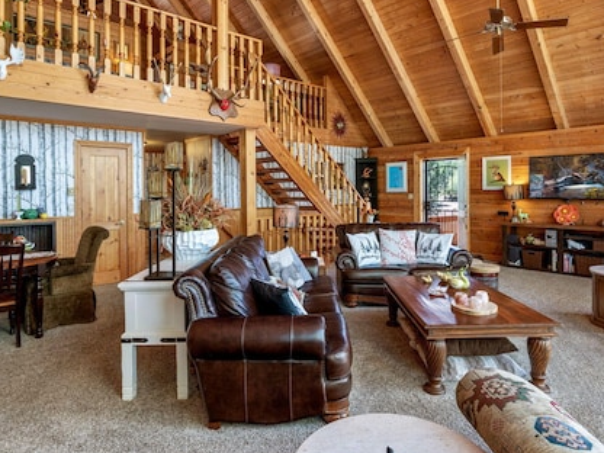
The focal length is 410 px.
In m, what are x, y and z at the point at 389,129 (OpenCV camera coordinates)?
(1.87, -2.07, 8.56)

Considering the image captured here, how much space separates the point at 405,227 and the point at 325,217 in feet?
5.06

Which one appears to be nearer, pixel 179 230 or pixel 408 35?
pixel 179 230

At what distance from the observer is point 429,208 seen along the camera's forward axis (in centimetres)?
869

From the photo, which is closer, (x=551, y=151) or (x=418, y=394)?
(x=418, y=394)

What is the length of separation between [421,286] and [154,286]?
7.52ft

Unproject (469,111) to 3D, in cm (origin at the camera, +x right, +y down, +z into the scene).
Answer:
(301, -208, 715)

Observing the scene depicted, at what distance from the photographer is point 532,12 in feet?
16.6

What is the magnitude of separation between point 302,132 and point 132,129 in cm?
265

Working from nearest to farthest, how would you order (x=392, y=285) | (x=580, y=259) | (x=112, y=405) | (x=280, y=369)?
1. (x=280, y=369)
2. (x=112, y=405)
3. (x=392, y=285)
4. (x=580, y=259)

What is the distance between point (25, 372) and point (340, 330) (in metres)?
2.46

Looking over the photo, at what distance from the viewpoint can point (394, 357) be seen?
336 centimetres

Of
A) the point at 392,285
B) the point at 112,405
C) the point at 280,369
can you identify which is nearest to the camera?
the point at 280,369

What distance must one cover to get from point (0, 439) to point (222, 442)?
1228 mm

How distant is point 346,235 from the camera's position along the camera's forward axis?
5.18 meters

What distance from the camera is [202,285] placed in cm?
241

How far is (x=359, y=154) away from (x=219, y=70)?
4.98 meters

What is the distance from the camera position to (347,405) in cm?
243

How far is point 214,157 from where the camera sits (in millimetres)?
7677

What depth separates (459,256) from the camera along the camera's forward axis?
4842 mm

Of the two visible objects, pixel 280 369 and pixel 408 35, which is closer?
pixel 280 369

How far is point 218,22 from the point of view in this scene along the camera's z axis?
498 centimetres

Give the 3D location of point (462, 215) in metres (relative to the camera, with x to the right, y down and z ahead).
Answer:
(3.16, -0.24, 8.01)
